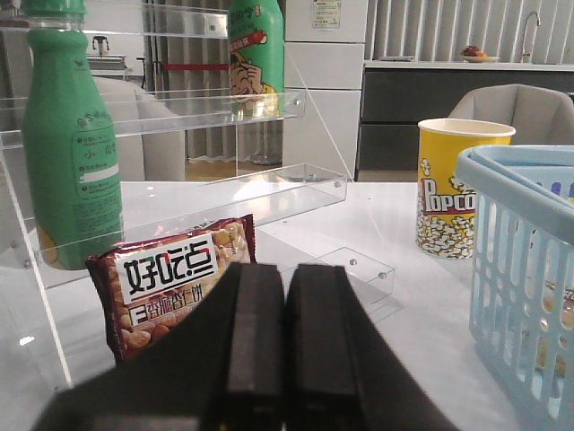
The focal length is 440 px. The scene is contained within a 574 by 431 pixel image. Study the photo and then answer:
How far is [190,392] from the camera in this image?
0.210ft

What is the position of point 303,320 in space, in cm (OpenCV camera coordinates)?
(0.3, 2.5, 8.8)

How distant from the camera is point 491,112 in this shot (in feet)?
5.42

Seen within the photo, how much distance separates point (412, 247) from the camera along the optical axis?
64.0 cm

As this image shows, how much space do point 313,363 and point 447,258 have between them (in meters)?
0.57

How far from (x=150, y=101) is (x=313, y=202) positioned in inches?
7.85

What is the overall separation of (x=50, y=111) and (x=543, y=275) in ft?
1.18

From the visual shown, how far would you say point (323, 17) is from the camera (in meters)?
3.16

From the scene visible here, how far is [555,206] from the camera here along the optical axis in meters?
0.26

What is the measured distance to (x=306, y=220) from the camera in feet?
2.41

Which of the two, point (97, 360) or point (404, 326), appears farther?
point (404, 326)

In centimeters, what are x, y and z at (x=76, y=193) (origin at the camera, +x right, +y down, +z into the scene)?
(-15.8, -0.2, 33.1)

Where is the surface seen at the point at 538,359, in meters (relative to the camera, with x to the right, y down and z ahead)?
(0.181, 0.118, 0.319)

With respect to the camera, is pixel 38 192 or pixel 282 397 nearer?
pixel 282 397

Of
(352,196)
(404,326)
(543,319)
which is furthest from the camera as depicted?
(352,196)

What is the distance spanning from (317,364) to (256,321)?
1.9 cm

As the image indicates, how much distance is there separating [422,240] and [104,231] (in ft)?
1.44

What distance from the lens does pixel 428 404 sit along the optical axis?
6.9cm

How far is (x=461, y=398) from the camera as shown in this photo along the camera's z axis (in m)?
0.36

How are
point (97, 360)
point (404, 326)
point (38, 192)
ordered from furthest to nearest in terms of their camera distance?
point (404, 326) → point (97, 360) → point (38, 192)

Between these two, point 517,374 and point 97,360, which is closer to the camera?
point 517,374

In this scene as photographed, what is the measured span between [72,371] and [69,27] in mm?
280

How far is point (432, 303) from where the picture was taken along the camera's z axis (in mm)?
500
